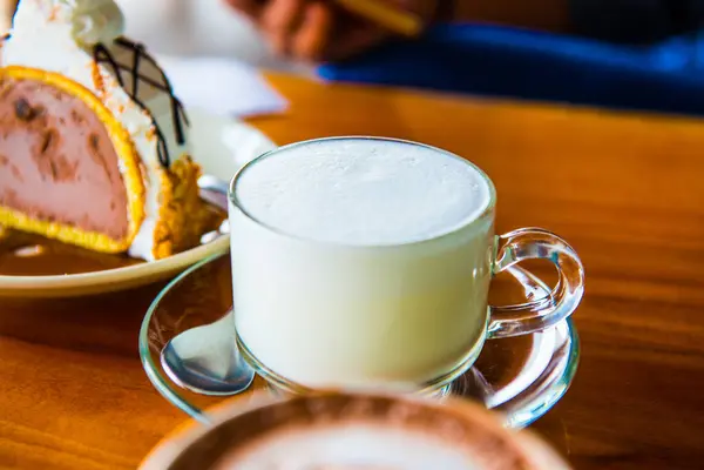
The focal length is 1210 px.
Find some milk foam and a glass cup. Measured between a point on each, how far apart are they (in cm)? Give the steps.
Milk foam: pixel (363, 190), depth ≈ 37.2 cm
Glass cup: pixel (384, 296), depth ≈ 35.7 cm
Difference in the image plane ≈ 3.2 cm
Depth difference = 37.2 − 35.7 = 1.5 cm
Straight-line distance = √(difference in the image plane² + depth difference²) = √(3.2² + 1.5²) = 3.5 cm
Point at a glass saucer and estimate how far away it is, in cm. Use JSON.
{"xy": [488, 381], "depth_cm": 39.7}
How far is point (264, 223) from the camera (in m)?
0.359
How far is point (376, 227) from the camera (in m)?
0.356
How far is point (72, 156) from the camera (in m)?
0.490
